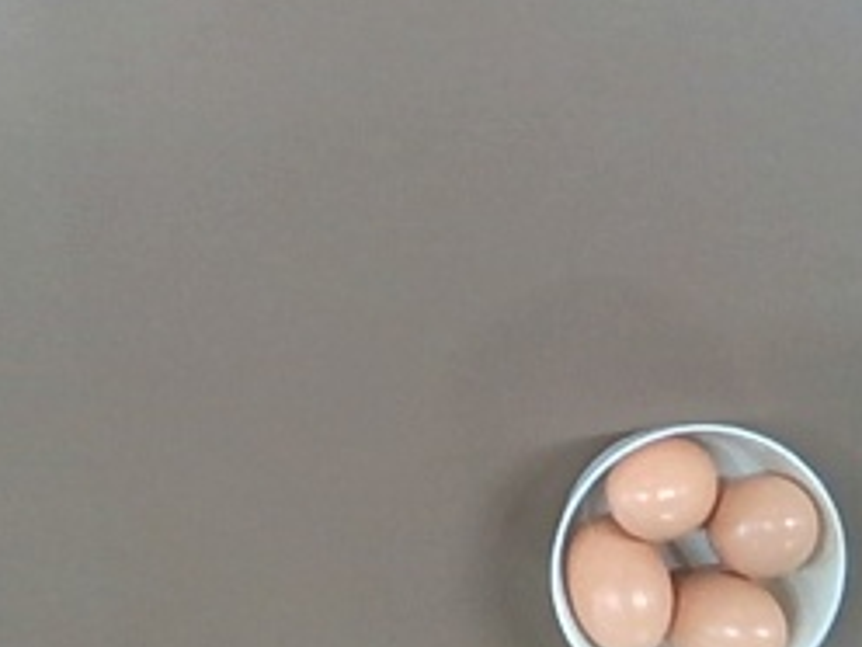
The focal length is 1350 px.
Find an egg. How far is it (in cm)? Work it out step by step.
Location: (620, 579)
Edges: (568, 587), (672, 587)
Size in the image = 672 - 568 = 104 px
Physical size: about 4.1 cm
Depth = focal length * physical size / size in the image = 1350 * 4.1 / 104 = 53.2 cm
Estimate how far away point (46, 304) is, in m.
0.559
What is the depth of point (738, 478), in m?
0.546
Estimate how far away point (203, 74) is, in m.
0.550
